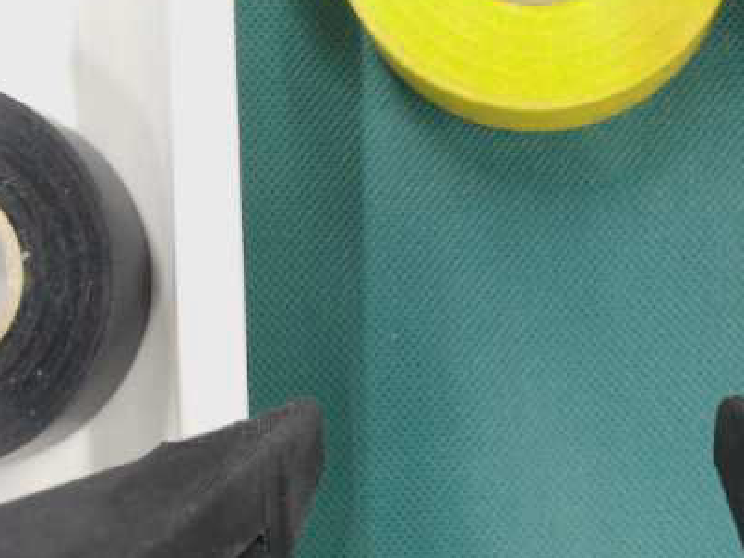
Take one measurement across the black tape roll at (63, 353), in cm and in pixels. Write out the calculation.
Physical span ≈ 5.8 cm
Edge pixels: (26, 108), (26, 442)
Apparent span = 442 - 108 = 334 px
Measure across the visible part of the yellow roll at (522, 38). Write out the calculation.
Physical span ≈ 5.8 cm
Edge pixels: (375, 38), (704, 38)
Apparent span = 704 - 375 = 329 px
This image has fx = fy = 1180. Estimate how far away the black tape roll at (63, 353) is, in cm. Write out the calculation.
Depth = focal length · physical span / apparent span = 1180 · 5.8 / 334 = 20.5 cm
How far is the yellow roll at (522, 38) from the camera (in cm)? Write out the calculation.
Depth = focal length · physical span / apparent span = 1180 · 5.8 / 329 = 20.8 cm
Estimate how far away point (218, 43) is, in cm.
18.2
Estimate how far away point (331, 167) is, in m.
0.224
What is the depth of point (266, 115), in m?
0.224
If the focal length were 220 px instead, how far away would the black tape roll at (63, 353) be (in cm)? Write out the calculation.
Depth = focal length · physical span / apparent span = 220 · 5.8 / 334 = 3.8 cm
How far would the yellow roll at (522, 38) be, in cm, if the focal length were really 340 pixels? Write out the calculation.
Depth = focal length · physical span / apparent span = 340 · 5.8 / 329 = 6.0 cm
